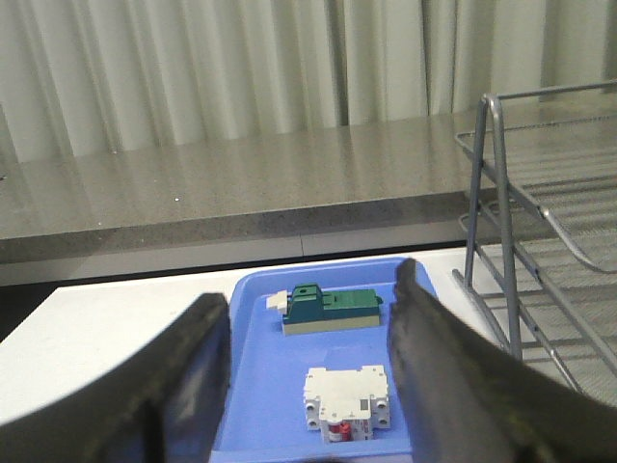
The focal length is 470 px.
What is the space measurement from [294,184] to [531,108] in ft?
2.30

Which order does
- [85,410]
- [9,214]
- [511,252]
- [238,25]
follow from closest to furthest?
[85,410]
[511,252]
[9,214]
[238,25]

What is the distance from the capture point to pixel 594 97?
116.3 centimetres

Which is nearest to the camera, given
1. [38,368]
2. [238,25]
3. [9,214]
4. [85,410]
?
[85,410]

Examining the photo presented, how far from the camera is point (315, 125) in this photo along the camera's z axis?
4.162ft

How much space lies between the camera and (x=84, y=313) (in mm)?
706

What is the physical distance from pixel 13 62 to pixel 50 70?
0.10m

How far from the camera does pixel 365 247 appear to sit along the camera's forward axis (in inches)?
29.97

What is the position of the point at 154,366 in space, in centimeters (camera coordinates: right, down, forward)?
(-2.6, 2.6, 8.1)

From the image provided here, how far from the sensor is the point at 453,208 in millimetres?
724

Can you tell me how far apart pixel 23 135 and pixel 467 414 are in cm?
147.3

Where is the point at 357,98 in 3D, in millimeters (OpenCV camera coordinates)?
(124, -288, 1223)

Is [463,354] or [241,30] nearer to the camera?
[463,354]

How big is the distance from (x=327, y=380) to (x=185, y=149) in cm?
89.0

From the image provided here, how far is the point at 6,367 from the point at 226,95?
78.6 centimetres

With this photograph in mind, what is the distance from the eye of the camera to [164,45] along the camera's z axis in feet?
3.79

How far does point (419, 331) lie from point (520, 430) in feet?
0.12

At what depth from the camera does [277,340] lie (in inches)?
22.66

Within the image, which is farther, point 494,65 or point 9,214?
point 494,65

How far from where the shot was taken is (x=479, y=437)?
0.07 m

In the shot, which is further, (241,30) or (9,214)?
(241,30)

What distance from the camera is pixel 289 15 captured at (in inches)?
45.66

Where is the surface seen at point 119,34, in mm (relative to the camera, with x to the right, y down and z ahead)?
(-473, -437, 1186)
